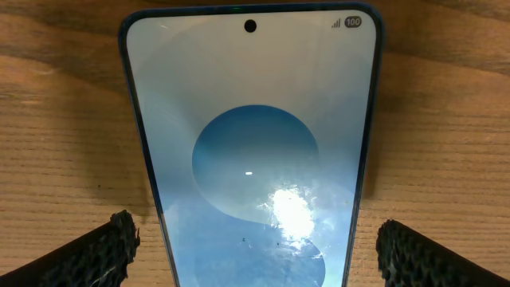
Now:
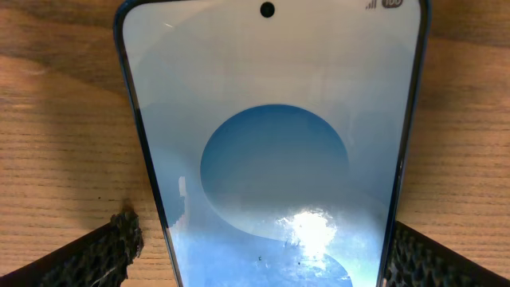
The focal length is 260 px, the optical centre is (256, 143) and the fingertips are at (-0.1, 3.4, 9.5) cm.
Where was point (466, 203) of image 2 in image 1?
[421, 192]
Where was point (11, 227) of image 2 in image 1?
[15, 213]
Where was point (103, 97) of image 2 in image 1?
[105, 96]
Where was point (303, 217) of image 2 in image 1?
[281, 202]
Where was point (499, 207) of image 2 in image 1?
[448, 196]
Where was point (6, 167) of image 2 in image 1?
[13, 157]
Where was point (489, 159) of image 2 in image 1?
[438, 155]
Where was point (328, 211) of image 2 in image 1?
[303, 197]
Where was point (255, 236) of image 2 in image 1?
[239, 219]
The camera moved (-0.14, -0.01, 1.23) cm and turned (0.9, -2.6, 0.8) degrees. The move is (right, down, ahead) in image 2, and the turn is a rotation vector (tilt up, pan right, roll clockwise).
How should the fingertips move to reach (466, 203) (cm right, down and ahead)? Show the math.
Match in image 1: (421, 192)
Lens distortion: small
Without the rotation = (421, 192) rotated by (-0.9, 2.6, -0.8) degrees = (439, 195)
Parallax in x = 439 - 466 = -27 px
Pixels from centre = 439 - 256 = 183 px
Depth = (focal length × move right - pixels from centre × move ahead) / parallax = (260 × (-0.14) - 183 × 1.23) / (-27) = (-36.4 - 225.09) / (-27) = -261.49 / (-27) = 9.7 cm
Right of the camera = (x - centre x) × depth / focal length = (466 - 256) × 9.7 / 260 = 7.8 cm
Down from the camera = (y - centre y) × depth / focal length = (203 - 143) × 9.7 / 260 = 2.2 cm
Offset = (right, down, depth) - fingertips = (7.8, 2.2, 9.7) - (-0.1, 3.4, 9.5) = (7.9, -1.2, 0.2) cm
Between the fingers? no
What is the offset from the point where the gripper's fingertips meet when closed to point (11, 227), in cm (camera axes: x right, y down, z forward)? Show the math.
Match in image 1: (15, 213)
Lens distortion: small
Without the rotation = (15, 213) rotated by (-0.9, 2.6, -0.8) degrees = (36, 218)
Parallax in x = 36 - 11 = 25 px
Pixels from centre = 36 - 256 = -220 px
Depth = (focal length × move right - pixels from centre × move ahead) / parallax = (260 × (-0.14) - (-220) × 1.23) / 25 = (-36.4 - (-270.6)) / 25 = 234.2 / 25 = 9.4 cm
Right of the camera ≈ -9.0 cm
Down from the camera ≈ 3.1 cm
Offset = (right, down, depth) - fingertips = (-9.0, 3.1, 9.4) - (-0.1, 3.4, 9.5) = (-8.9, -0.3, -0.1) cm
Between the fingers? no
